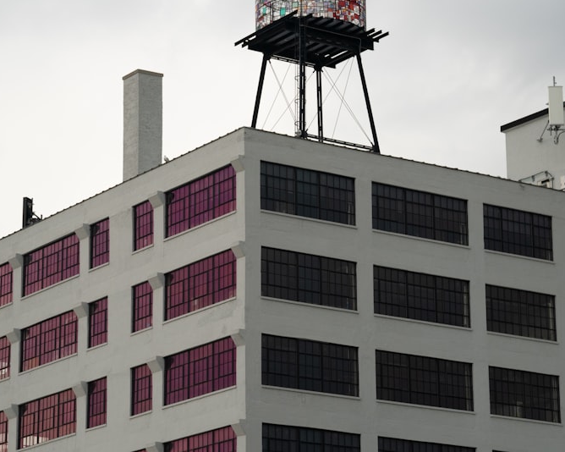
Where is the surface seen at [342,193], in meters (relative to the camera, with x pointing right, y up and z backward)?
(2.70, 1.45, -78.03)

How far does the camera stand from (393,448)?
251 ft

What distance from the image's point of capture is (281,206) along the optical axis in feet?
250

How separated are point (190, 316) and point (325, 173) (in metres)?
8.71

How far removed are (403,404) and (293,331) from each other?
632 centimetres

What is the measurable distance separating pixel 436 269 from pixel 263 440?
40.5 ft

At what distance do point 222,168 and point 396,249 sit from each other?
8.72 metres

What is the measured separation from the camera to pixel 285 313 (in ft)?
246

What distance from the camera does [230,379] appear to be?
7428 centimetres

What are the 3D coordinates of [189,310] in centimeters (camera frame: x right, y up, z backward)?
(-414, -373, -7758)

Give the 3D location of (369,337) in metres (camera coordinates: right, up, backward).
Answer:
(3.82, -4.90, -77.03)

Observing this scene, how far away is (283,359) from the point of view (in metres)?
74.7

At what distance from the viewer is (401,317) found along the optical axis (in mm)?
78194

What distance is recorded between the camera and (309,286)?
249 ft

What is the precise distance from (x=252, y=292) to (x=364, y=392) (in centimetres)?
680

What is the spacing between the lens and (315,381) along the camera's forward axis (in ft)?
247

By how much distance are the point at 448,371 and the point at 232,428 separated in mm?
11258

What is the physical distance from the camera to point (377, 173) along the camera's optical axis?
79262mm
